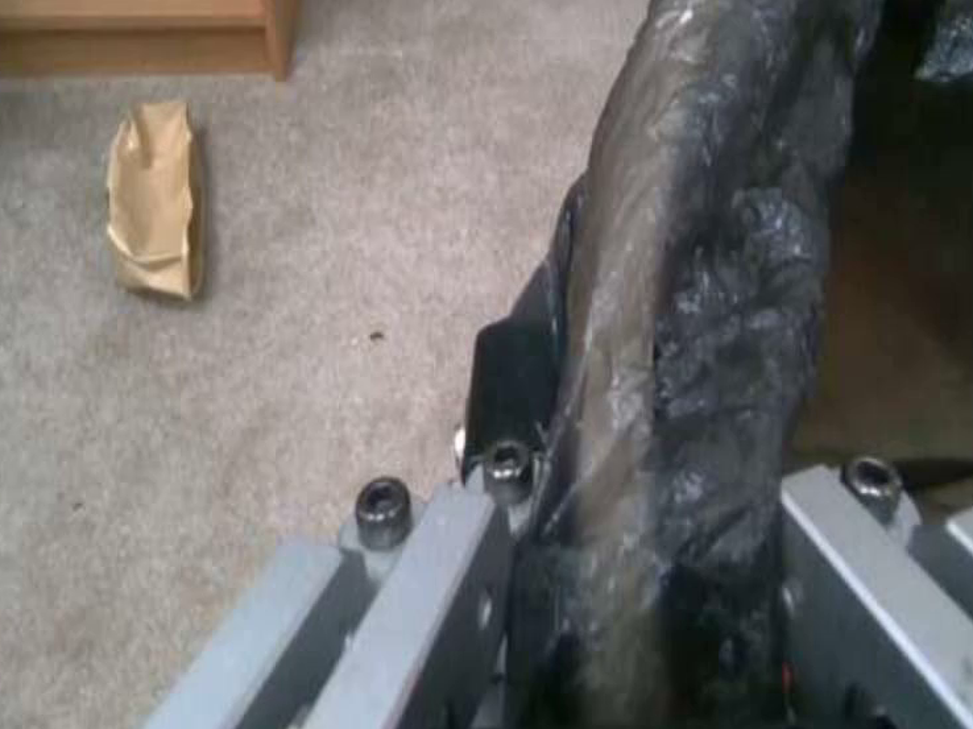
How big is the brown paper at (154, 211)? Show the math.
Physical size: about 19.3 cm
Endpoints: (154, 103), (154, 290)
Size in the image = 290 - 103 = 187 px
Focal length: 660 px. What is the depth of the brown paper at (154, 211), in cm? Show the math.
Depth = focal length * physical size / size in the image = 660 * 19.3 / 187 = 68.1 cm
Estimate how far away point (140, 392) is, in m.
0.605
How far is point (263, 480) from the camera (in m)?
0.572
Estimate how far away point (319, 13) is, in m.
0.952
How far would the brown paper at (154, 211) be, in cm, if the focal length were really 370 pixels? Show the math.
Depth = focal length * physical size / size in the image = 370 * 19.3 / 187 = 38.2 cm
